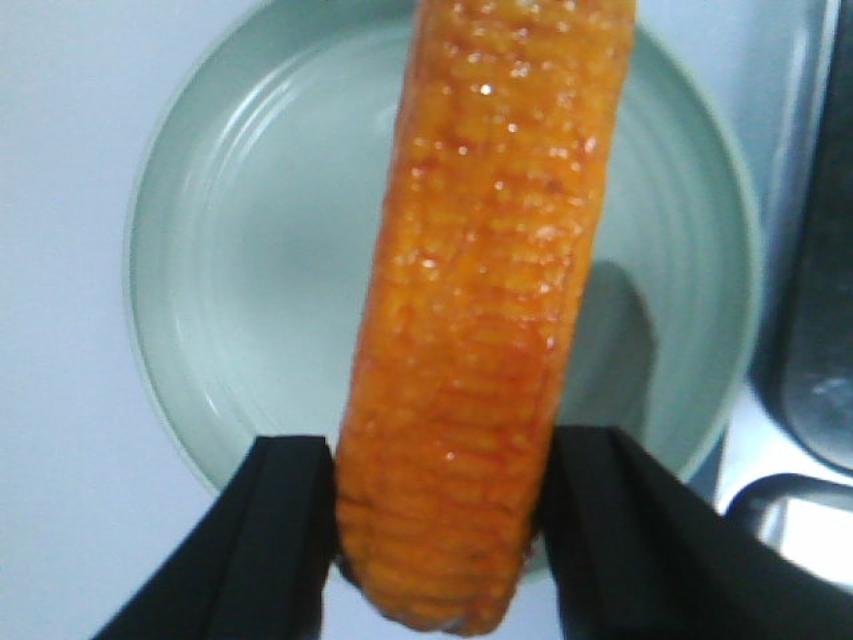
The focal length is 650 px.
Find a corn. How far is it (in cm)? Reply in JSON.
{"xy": [513, 83], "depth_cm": 9.8}
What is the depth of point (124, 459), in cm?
25.6
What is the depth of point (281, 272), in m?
0.232
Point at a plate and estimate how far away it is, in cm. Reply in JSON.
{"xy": [256, 212], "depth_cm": 23.3}
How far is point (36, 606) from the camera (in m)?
0.265
